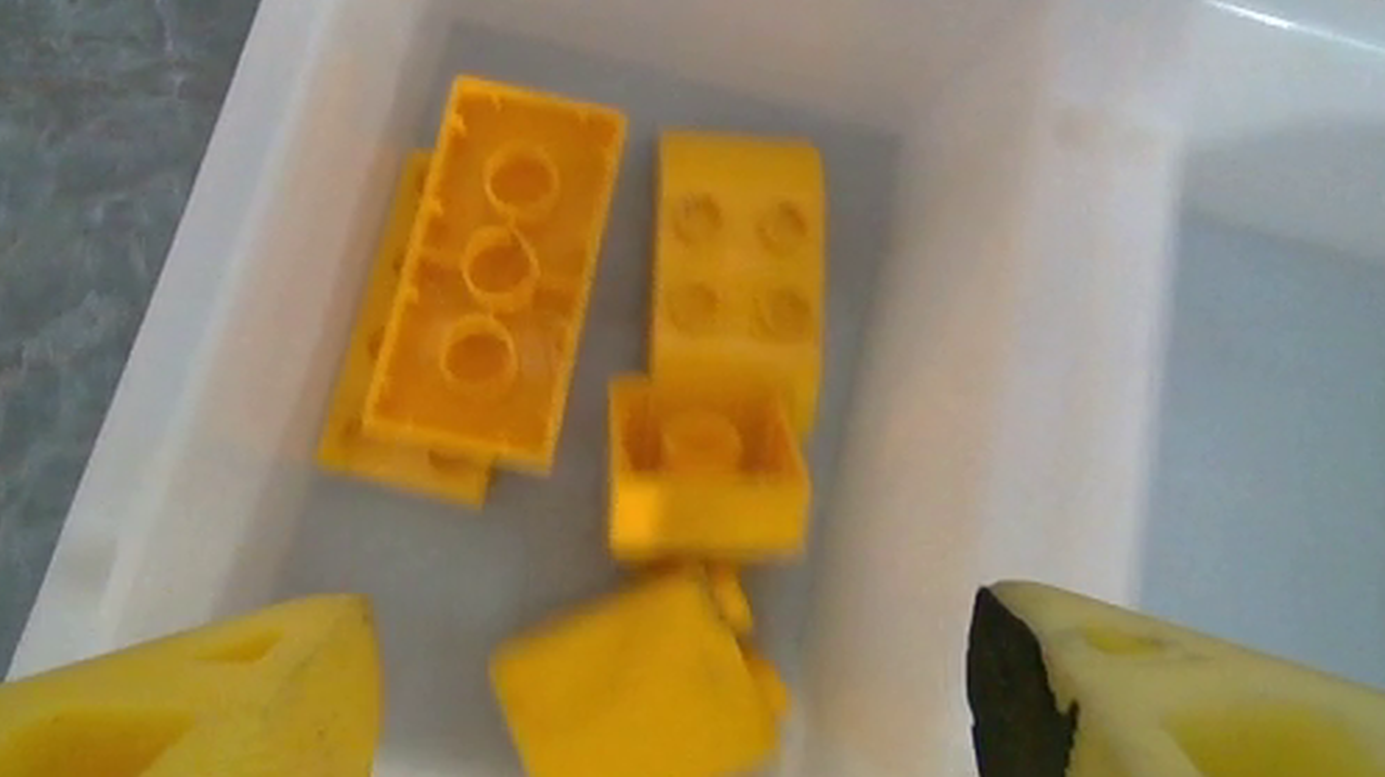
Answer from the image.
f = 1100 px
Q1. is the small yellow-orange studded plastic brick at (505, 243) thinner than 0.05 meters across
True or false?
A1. True

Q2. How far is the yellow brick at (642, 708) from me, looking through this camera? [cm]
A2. 17.4 centimeters

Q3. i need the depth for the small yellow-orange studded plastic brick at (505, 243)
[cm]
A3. 19.5 centimeters

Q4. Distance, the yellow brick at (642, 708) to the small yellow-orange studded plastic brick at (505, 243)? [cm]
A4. 8.1 centimeters

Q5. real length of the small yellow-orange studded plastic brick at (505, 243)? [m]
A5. 0.065 meters

